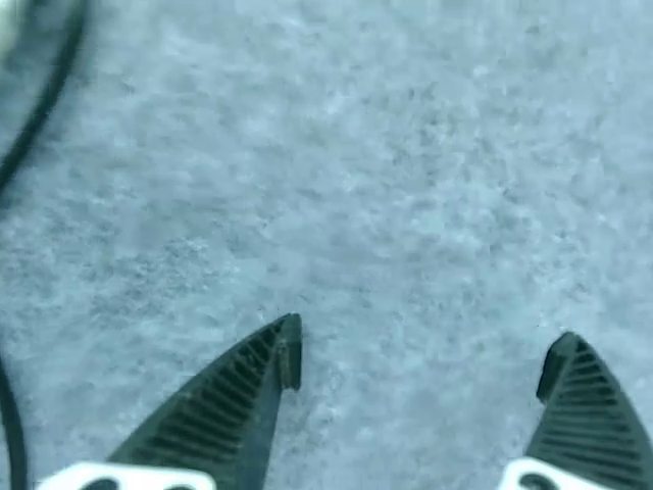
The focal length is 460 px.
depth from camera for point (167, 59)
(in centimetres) Roughly 11.6cm.
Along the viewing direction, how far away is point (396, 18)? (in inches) Roughly 4.8in.
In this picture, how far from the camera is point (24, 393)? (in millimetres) Roughly 115mm.
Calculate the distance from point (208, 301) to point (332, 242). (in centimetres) Roughly 3.5cm.
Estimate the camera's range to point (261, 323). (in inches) Roughly 4.7in.
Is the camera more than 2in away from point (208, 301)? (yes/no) Yes.
